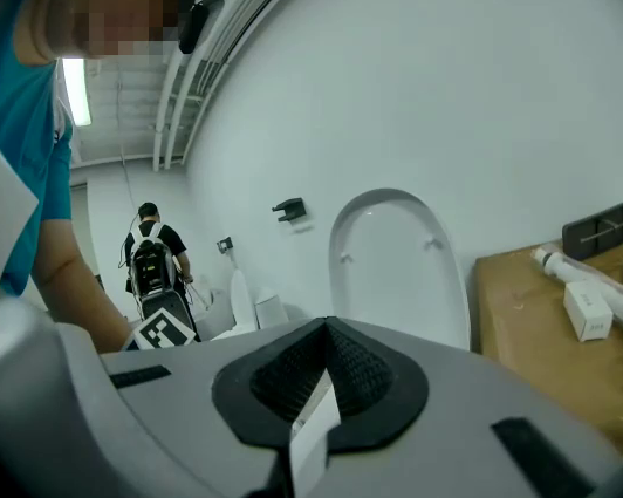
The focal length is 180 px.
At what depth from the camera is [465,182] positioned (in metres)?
0.437

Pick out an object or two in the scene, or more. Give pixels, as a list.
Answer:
- wall (478, 74)

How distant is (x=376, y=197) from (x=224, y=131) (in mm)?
1573

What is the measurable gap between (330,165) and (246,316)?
1018 mm

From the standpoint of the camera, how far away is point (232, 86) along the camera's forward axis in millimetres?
1097

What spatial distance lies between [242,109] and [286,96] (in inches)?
19.93

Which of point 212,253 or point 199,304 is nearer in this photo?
point 199,304

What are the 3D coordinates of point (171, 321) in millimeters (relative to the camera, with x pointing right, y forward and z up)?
(-194, 208, -103)

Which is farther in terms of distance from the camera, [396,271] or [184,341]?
[396,271]

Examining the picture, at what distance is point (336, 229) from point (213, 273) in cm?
231.8

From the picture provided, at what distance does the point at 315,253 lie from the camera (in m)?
0.990

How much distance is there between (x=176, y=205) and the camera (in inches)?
87.17

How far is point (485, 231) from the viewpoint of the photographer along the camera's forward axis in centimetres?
43.4

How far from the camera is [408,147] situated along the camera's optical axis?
525 millimetres

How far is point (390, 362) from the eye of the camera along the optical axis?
0.212ft

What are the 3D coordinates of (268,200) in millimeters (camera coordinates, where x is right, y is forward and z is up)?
(-287, 1138, 315)

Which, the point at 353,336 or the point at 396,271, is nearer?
the point at 353,336

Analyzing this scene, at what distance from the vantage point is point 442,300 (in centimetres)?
37.4
